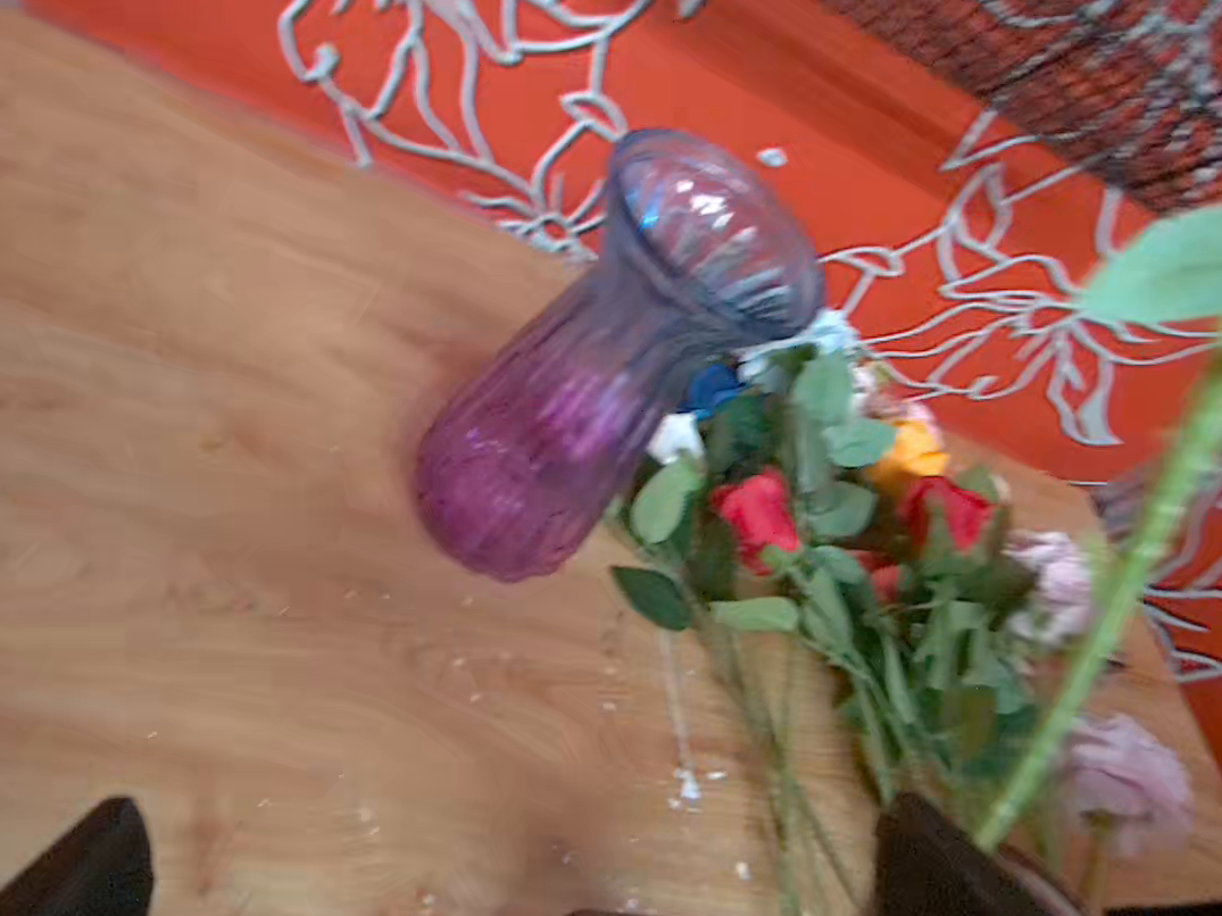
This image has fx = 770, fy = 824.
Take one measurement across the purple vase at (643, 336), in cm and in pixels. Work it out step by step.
Physical span ≈ 22.4 cm
Edge pixels: (486, 574), (753, 173)
Span in pixels = √((753 - 486)² + (574 - 173)²) = 482 px
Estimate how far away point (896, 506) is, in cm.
51.6
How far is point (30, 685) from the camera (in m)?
0.305
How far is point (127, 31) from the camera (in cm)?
53.4
